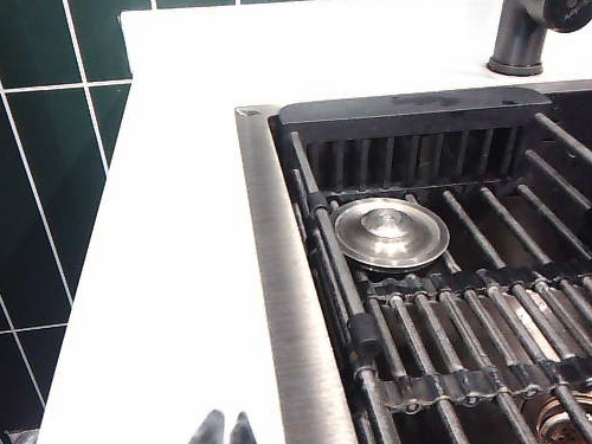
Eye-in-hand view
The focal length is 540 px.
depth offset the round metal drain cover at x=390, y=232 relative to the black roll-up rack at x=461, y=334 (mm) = 55
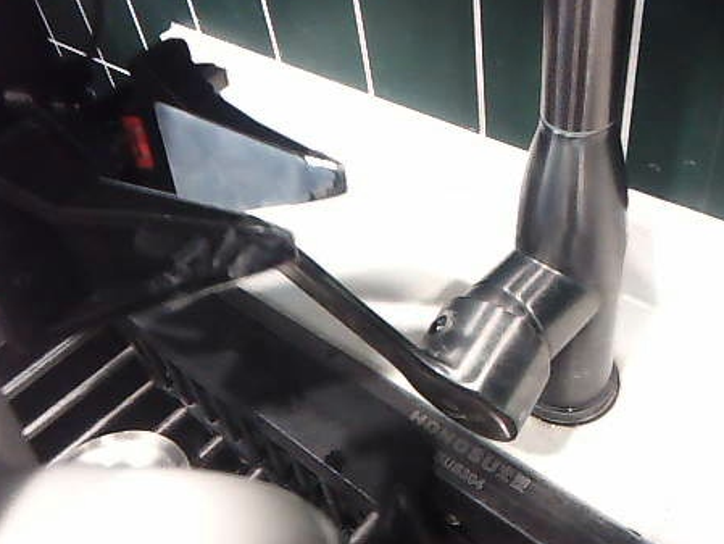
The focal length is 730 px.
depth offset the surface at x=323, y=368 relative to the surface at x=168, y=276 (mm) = 132
